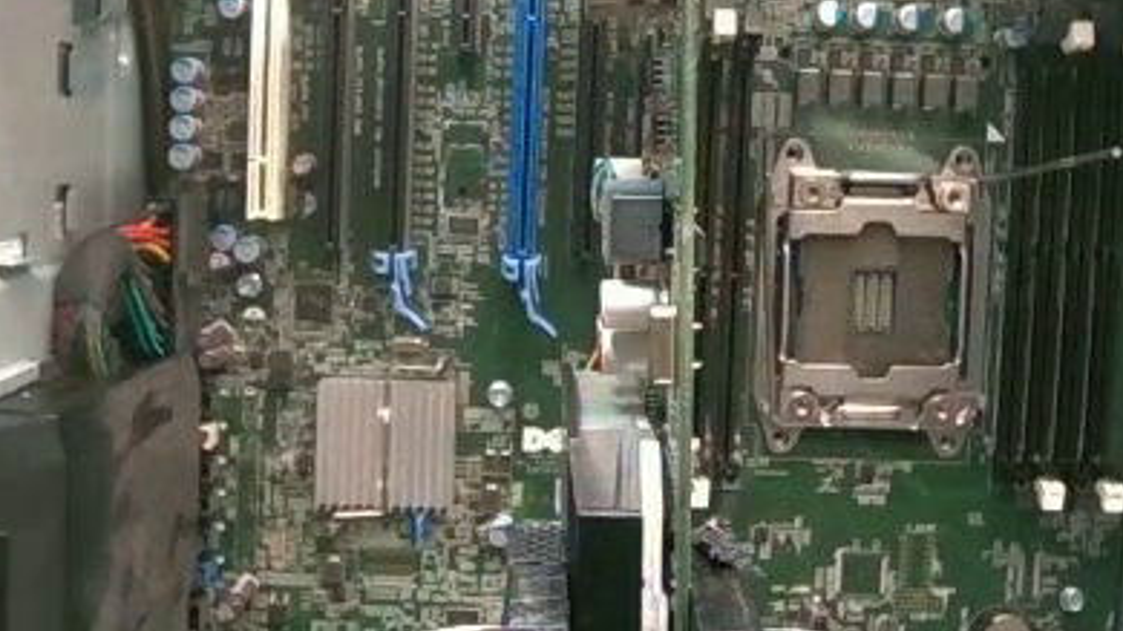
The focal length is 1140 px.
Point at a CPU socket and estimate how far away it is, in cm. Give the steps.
Position in the image: (873, 254)
Edge pixels: (868, 430), (875, 174)
Size in the image = sqrt((875 - 868)**2 + (430 - 174)**2) = 256 px
Actual size ~ 8.4 cm
Distance from the camera = focal length * actual size / size in the image = 1140 * 8.4 / 256 = 37.4 cm
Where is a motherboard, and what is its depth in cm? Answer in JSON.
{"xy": [433, 145], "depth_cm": 36.7}
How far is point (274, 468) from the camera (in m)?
0.369
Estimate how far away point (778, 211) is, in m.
0.369
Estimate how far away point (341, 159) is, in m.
0.364
